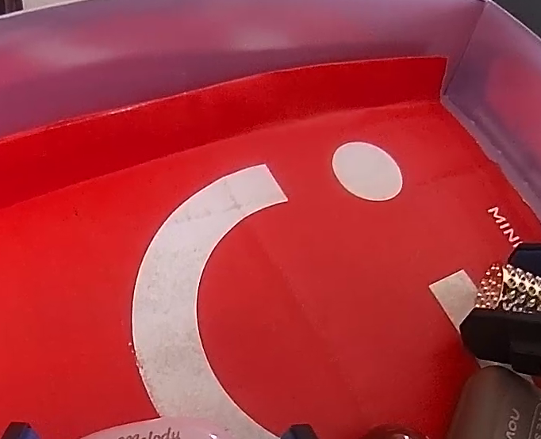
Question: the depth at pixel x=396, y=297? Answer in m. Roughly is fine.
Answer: Roughly 0.17 m

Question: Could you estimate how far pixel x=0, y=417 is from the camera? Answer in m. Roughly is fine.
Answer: Roughly 0.11 m

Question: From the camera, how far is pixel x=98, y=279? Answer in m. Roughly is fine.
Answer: Roughly 0.15 m

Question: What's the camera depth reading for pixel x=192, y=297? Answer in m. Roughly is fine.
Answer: Roughly 0.15 m

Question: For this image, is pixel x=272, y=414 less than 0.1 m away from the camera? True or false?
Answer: False

